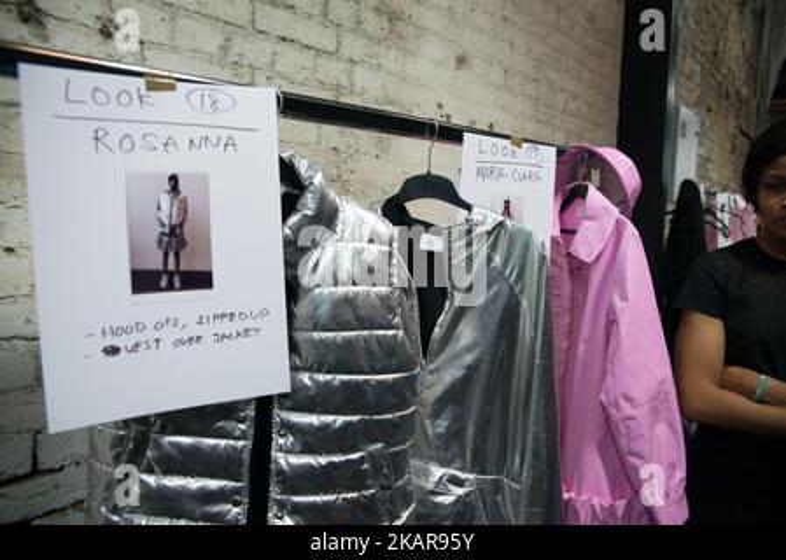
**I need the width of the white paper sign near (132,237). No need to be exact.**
Close to 209 mm.

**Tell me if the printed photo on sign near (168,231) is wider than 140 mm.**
No

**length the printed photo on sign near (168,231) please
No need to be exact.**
Approximately 109 mm.

